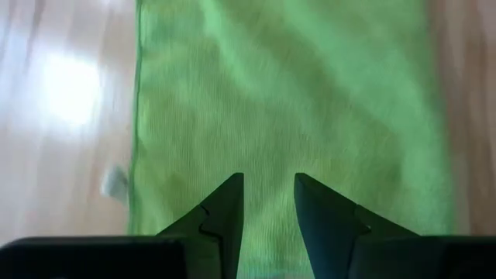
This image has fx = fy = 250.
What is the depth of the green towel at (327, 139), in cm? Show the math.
Actual size: about 19.8 cm
Endpoints: (136, 139), (443, 139)
Size in the image = 443 - 136 = 307 px
Depth = focal length * actual size / size in the image = 250 * 19.8 / 307 = 16.1 cm
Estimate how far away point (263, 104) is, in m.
0.17
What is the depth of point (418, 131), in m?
0.14
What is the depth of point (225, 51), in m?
0.18
